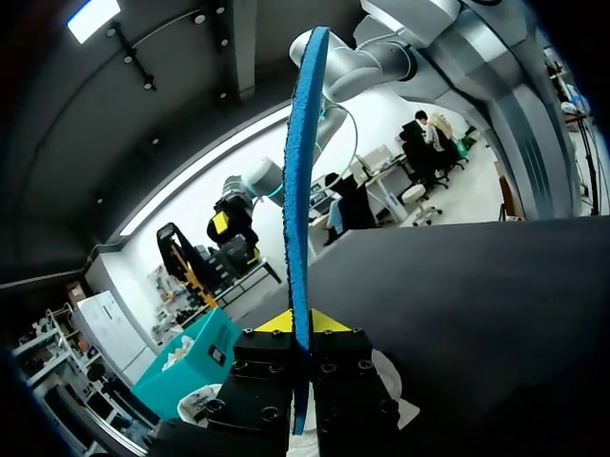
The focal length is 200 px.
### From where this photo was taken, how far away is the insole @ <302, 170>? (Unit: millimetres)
approximately 66mm

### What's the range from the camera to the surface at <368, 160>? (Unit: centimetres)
approximately 345.9cm

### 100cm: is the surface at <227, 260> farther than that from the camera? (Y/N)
Y

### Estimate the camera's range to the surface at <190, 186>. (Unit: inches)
approximately 115.5in

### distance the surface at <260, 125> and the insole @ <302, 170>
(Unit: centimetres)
approximately 339.3cm

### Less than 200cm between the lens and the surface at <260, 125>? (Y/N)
N

